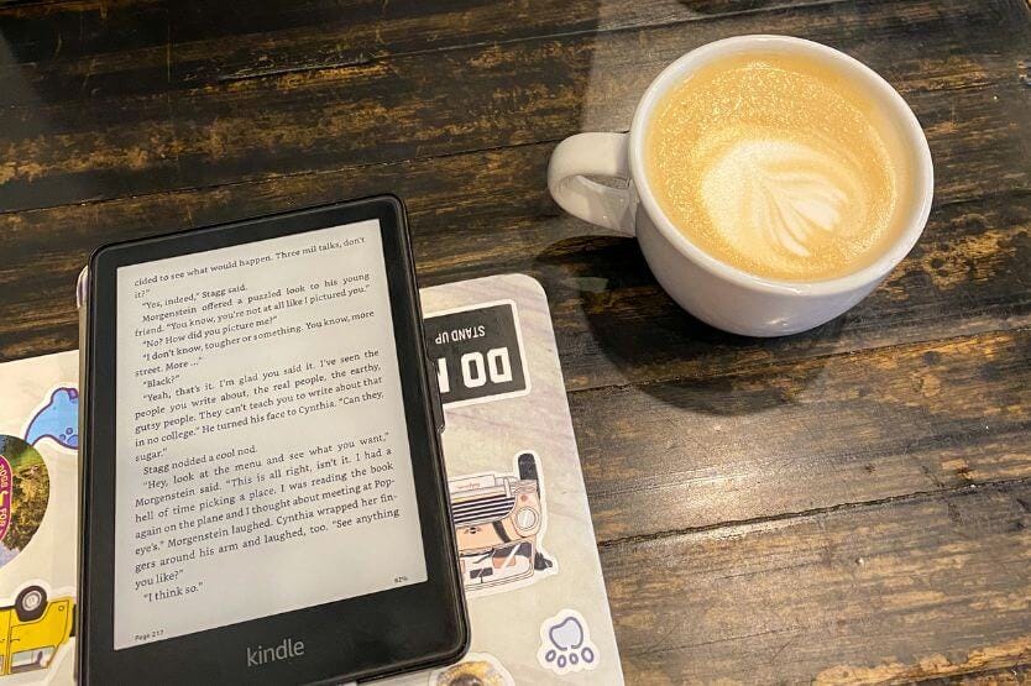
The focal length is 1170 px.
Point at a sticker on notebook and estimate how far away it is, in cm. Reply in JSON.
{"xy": [502, 527], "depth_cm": 42.5}
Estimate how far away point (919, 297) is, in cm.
45.9
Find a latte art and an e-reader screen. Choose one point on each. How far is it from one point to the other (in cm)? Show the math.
Latte art: pixel (773, 168), depth ≈ 41.8 cm
E-reader screen: pixel (258, 435), depth ≈ 41.4 cm
Gap across the image ≈ 20.6 cm
Depth gap = 41.8 - 41.4 = 0.4 cm
Distance = √(gap across the image² + depth gap²) = √(20.6² + 0.4²) = 20.6 cm
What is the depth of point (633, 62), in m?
0.510
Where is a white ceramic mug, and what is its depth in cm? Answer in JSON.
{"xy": [696, 266], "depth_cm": 39.4}
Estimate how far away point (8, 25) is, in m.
0.520
